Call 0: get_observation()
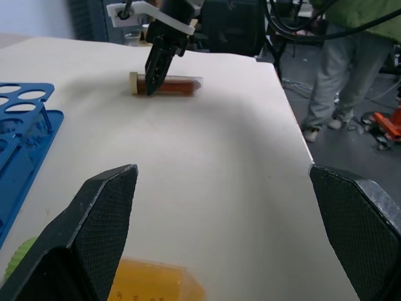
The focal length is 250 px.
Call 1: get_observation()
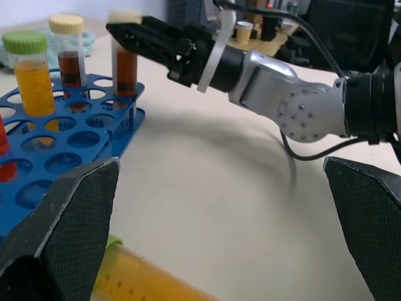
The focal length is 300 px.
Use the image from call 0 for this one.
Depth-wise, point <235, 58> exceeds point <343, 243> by 20.5in.
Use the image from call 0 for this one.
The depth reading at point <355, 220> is 2.8in.
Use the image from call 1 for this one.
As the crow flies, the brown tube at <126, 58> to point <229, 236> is 8.1in.
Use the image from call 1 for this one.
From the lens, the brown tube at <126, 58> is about 12.0in away.
